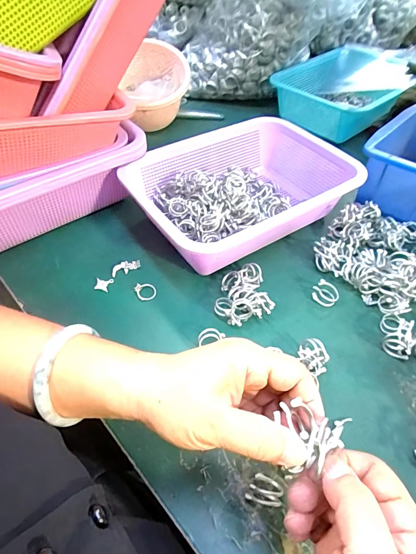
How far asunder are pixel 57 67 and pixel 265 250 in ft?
0.941

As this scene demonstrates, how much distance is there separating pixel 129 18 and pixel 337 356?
41.0 cm

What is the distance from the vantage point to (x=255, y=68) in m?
0.646

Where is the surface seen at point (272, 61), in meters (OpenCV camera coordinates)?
(0.118, -0.394, 0.638)

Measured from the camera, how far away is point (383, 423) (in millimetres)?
302

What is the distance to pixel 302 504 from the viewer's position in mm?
199

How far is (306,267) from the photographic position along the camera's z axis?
0.424m

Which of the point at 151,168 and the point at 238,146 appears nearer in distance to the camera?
the point at 151,168

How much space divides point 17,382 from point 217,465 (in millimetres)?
163

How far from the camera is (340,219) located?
17.89 inches

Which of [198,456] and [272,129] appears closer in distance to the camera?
[198,456]

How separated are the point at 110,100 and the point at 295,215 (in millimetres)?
267

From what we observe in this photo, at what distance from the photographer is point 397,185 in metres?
0.449

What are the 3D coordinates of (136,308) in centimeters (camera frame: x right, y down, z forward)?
(-7.8, 3.4, 38.1)

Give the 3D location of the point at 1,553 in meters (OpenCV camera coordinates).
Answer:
(-0.075, 0.100, 0.126)

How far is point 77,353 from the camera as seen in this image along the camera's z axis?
0.230m

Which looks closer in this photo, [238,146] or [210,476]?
[210,476]

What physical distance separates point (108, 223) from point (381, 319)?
1.161 feet

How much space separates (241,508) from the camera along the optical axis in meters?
0.258

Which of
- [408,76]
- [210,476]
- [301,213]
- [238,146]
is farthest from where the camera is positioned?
[408,76]

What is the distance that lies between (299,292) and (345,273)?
5.7 centimetres

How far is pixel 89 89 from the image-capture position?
386mm

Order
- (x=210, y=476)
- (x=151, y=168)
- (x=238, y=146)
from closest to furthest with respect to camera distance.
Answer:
(x=210, y=476) < (x=151, y=168) < (x=238, y=146)
